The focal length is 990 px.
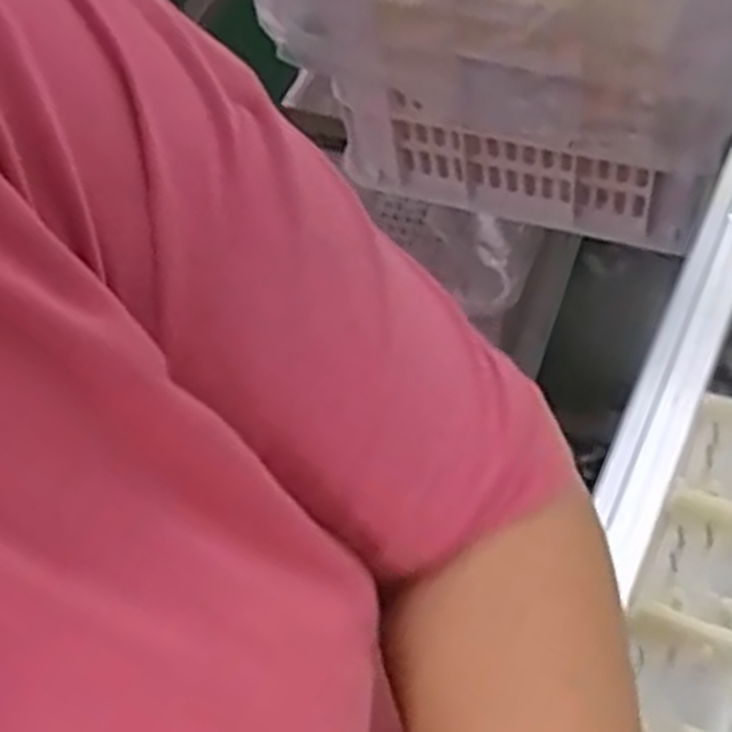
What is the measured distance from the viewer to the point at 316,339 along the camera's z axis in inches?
9.96

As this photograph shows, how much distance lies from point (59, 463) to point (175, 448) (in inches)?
1.05

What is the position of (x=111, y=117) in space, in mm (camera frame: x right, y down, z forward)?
(-52, -52, 208)

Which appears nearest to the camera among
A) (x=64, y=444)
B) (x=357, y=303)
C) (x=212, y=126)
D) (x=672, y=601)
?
(x=64, y=444)

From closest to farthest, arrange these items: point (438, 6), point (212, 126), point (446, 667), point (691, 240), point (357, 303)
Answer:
point (212, 126) → point (357, 303) → point (446, 667) → point (438, 6) → point (691, 240)

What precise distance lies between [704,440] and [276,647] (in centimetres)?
23.9

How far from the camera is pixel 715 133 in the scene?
679 mm

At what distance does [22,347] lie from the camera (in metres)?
0.194

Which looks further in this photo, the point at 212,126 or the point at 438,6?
the point at 438,6

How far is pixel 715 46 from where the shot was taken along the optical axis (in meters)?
0.631

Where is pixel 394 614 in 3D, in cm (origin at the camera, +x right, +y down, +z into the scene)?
(0.9, 7.3, 30.5)

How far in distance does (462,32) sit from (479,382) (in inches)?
18.45

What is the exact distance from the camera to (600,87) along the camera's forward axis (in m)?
0.725

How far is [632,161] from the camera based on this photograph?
75.5 centimetres

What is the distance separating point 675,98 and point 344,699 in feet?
1.787

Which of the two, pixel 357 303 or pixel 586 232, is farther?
pixel 586 232

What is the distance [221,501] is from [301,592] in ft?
0.120

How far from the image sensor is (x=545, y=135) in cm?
76.0

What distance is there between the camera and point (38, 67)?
19.7 centimetres

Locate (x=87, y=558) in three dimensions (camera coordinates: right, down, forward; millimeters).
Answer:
(-55, 38, 210)

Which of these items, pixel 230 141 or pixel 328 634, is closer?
pixel 230 141

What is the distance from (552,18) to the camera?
684 millimetres

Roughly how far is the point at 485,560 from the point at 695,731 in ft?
0.422
